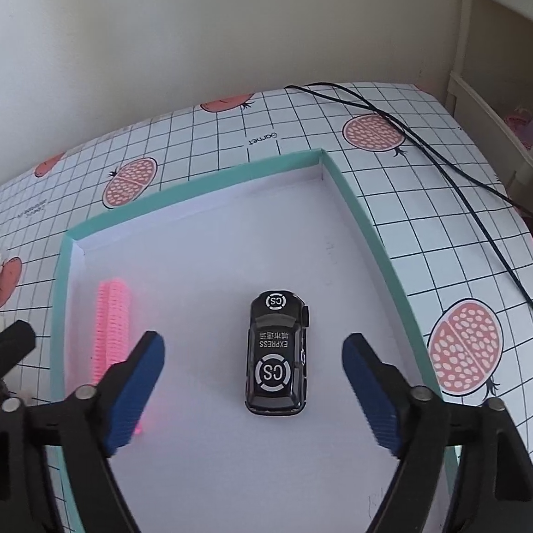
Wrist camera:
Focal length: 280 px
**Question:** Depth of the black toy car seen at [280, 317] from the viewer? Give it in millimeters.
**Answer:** about 153 millimeters

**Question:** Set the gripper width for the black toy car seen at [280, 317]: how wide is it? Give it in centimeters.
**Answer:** about 3.0 centimeters

